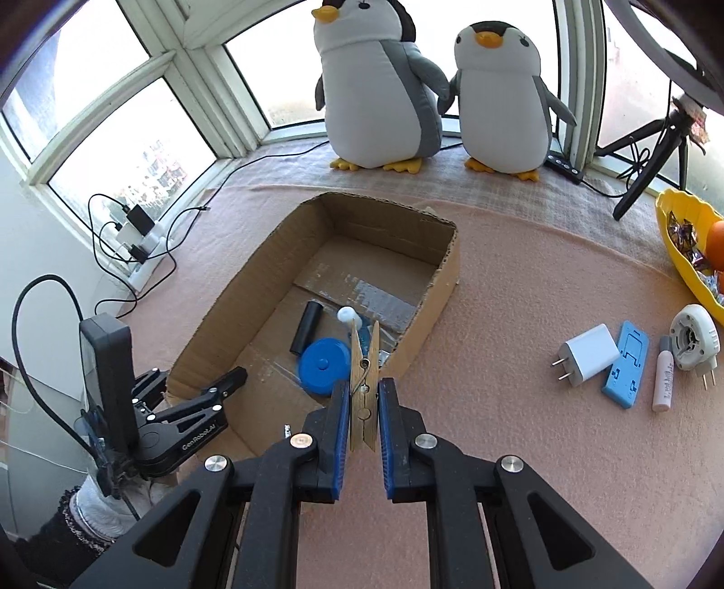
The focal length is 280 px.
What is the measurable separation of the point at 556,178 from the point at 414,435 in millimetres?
390

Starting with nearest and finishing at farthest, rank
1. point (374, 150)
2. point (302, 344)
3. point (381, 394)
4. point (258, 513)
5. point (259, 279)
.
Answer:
1. point (258, 513)
2. point (381, 394)
3. point (302, 344)
4. point (259, 279)
5. point (374, 150)

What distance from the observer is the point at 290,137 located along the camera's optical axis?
0.523 metres

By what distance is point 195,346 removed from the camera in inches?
9.10

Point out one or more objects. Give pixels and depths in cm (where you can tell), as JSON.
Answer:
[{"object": "blue flat plastic holder", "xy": [627, 365]}, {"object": "pale pink tube", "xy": [664, 374]}, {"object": "yellow bowl", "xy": [677, 258]}, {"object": "wooden clothespin", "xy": [363, 381], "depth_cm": 12.0}, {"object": "white plug adapter", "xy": [584, 354], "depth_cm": 16.2}]

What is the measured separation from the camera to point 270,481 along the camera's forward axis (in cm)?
5.9

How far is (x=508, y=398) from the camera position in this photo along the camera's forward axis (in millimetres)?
188

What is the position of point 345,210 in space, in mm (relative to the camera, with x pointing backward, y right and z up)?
(-275, -18, 108)

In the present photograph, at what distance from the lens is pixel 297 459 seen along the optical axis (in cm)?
7.0

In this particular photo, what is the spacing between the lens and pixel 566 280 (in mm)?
215

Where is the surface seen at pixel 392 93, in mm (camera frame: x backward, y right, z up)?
(-268, 36, 276)

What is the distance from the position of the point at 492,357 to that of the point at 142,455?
272 mm

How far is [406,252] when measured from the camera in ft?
0.881

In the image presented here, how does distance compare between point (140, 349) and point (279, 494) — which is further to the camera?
point (140, 349)

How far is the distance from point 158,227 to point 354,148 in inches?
16.99

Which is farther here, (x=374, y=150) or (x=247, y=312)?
(x=374, y=150)

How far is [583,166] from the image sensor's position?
26.9 cm

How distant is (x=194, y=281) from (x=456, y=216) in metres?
0.379
